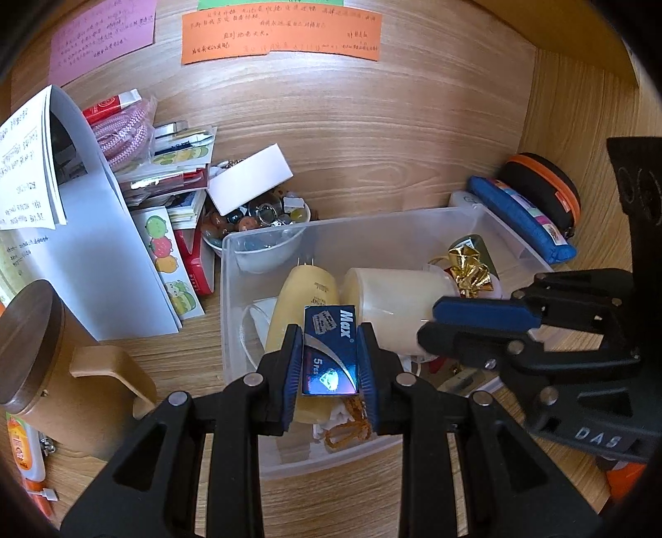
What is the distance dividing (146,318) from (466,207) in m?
0.323

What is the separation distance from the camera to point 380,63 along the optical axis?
0.703 ft

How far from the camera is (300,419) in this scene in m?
0.117

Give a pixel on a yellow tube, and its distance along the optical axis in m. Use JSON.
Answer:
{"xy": [306, 294], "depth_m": 0.159}

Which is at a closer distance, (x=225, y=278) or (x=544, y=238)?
(x=225, y=278)

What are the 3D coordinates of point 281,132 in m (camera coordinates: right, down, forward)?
(-0.053, -0.145, 0.241)

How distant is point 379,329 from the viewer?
0.448 ft

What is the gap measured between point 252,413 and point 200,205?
16.7 centimetres

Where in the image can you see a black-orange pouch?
(542,182)

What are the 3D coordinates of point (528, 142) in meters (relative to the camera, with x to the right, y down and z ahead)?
(0.360, -0.229, 0.316)

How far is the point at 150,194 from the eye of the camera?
13.7 centimetres

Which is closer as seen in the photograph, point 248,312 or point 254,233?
point 248,312

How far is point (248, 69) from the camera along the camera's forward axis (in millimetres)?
183

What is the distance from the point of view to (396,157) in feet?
0.999

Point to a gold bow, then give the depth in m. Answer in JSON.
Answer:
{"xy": [470, 265], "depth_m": 0.153}

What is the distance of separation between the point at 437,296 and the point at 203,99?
0.268m

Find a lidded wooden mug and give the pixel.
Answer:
(29, 344)

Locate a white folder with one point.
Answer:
(95, 257)

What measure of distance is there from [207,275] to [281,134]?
0.539ft

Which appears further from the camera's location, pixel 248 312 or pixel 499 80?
pixel 499 80

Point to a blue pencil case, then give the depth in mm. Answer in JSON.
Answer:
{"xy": [521, 215], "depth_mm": 276}

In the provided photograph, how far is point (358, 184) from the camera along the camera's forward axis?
1.031 ft

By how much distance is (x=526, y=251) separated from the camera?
18.5 centimetres
